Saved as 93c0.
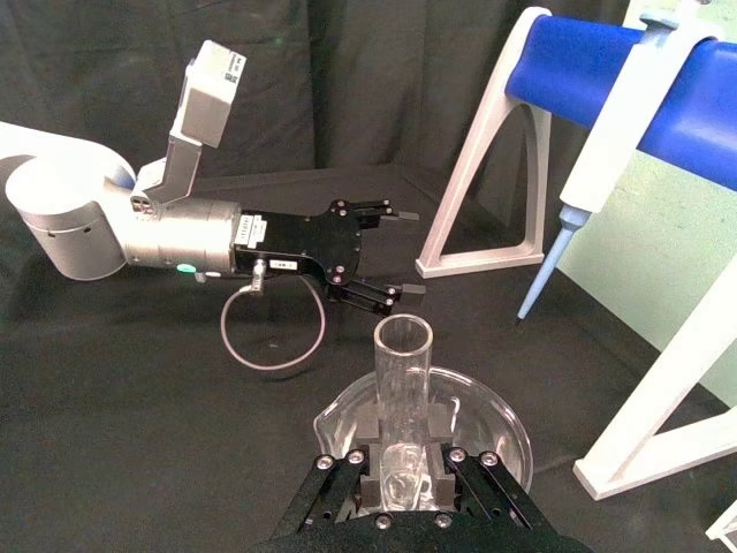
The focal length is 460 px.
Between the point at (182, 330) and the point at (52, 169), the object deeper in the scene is the point at (182, 330).
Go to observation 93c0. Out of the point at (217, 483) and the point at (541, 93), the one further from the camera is the point at (541, 93).
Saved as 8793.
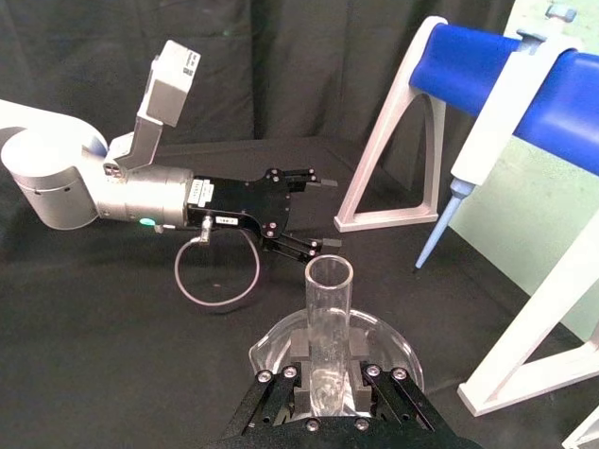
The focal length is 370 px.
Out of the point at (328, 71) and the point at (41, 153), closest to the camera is the point at (41, 153).
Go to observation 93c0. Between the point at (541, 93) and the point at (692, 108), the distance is 13.6 cm.
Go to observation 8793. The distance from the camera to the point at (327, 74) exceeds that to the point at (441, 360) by 37.5 cm.
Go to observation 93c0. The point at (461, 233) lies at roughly 61.6 cm from the camera.
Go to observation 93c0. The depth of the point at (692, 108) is 26.9 cm.
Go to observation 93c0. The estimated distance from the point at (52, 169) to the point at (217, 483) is 24.4 cm.
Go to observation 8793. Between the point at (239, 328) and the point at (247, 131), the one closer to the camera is the point at (239, 328).
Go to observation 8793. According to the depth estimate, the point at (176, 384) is 31.8 cm from the camera.
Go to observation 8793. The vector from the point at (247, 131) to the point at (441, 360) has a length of 56.7 cm.
